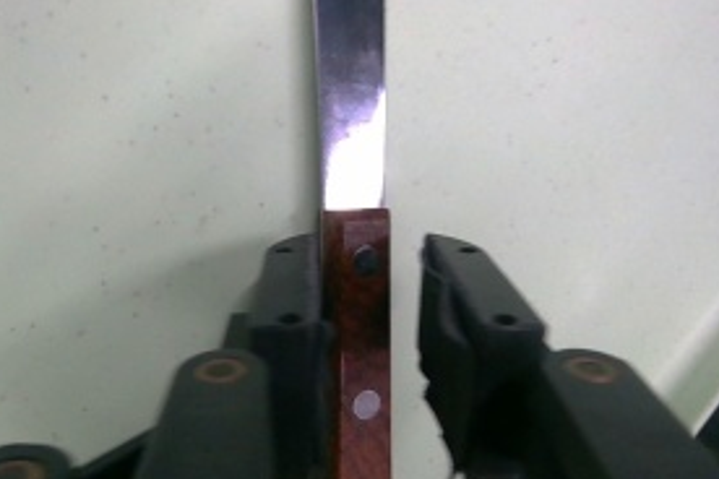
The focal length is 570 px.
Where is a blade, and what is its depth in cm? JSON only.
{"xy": [345, 186], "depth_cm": 10.4}
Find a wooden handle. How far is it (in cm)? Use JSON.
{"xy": [355, 230], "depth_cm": 10.0}
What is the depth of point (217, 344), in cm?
10.6
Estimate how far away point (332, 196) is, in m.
0.103
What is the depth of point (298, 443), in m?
0.078
